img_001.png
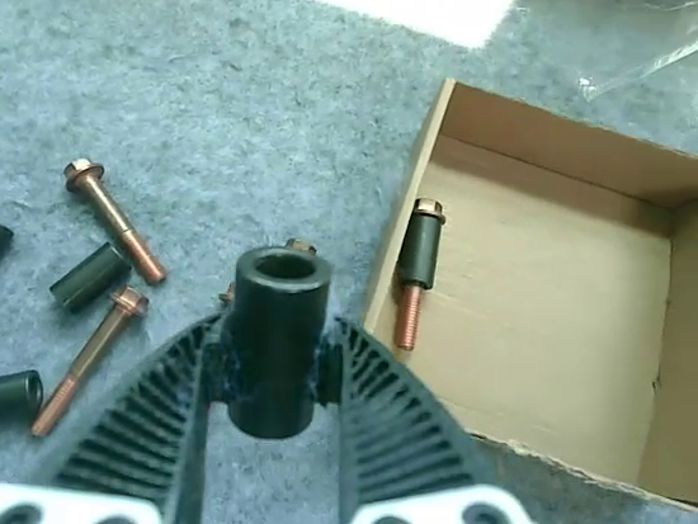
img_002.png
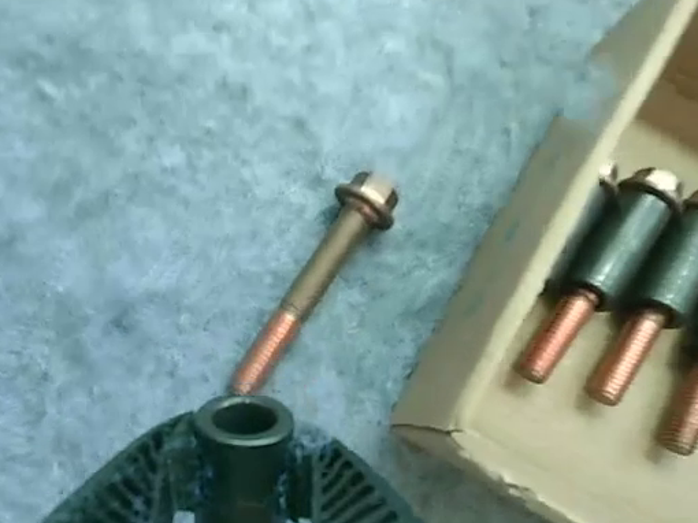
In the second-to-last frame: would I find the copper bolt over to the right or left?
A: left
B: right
A
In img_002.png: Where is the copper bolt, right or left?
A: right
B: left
A
